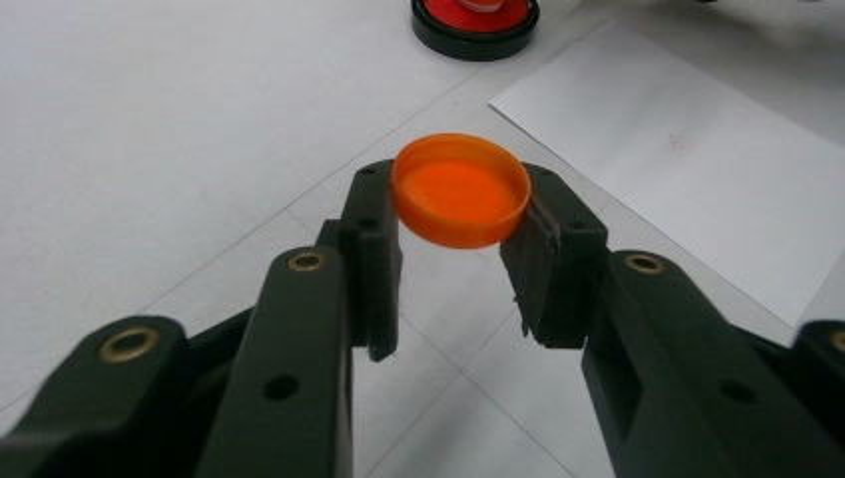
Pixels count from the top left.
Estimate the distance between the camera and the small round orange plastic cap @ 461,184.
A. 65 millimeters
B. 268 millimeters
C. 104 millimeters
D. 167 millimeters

C.

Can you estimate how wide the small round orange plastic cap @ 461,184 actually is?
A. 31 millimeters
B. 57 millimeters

A.

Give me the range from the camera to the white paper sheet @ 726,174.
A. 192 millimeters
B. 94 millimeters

A.

